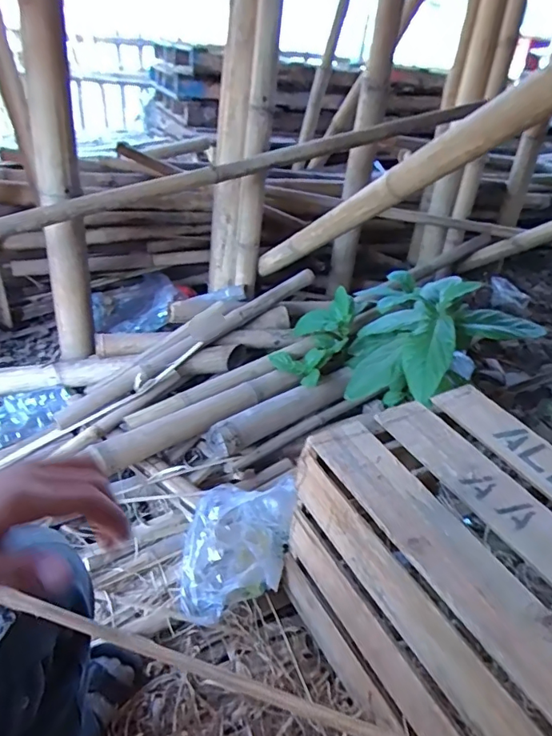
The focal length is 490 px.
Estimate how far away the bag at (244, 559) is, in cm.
87.0
